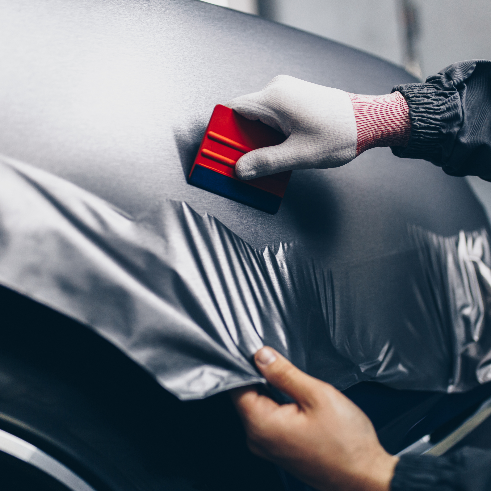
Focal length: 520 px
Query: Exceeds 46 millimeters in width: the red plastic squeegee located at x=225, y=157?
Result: Yep.
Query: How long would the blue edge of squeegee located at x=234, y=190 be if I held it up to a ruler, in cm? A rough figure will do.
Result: 9 centimeters, roughly.
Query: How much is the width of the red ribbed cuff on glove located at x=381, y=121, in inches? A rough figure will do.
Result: Maybe 3 inches.
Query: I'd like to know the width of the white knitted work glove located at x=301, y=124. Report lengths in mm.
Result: Something like 93 millimeters.
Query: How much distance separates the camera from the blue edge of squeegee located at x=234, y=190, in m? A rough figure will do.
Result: Roughly 0.50 meters from the viewpoint.
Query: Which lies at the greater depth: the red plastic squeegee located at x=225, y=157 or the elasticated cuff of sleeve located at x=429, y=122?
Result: The elasticated cuff of sleeve is the more distant one.
